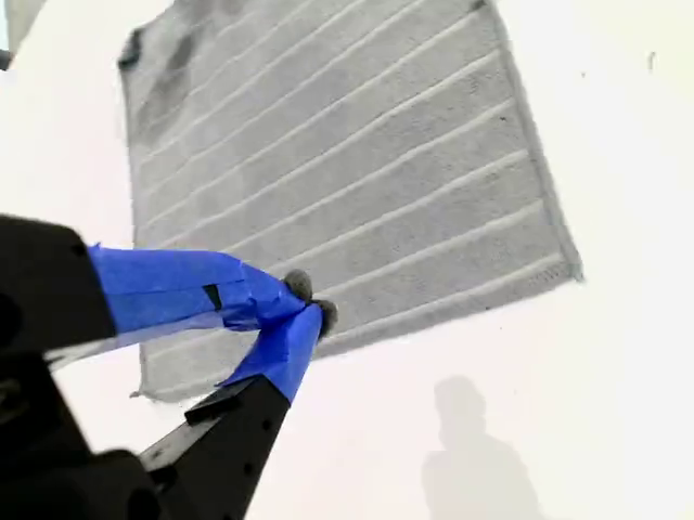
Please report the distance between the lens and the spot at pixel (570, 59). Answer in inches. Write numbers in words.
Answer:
Seven inches
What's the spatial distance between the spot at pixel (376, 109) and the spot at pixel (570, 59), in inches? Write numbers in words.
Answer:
Three inches
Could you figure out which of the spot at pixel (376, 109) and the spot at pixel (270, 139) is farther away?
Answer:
The spot at pixel (270, 139)
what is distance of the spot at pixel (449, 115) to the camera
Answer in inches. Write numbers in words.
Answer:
Eight inches
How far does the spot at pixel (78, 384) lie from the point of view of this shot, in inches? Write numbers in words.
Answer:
Fourteen inches
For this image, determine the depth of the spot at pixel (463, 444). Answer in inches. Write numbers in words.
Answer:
Eight inches
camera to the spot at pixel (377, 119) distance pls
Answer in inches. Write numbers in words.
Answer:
Nine inches
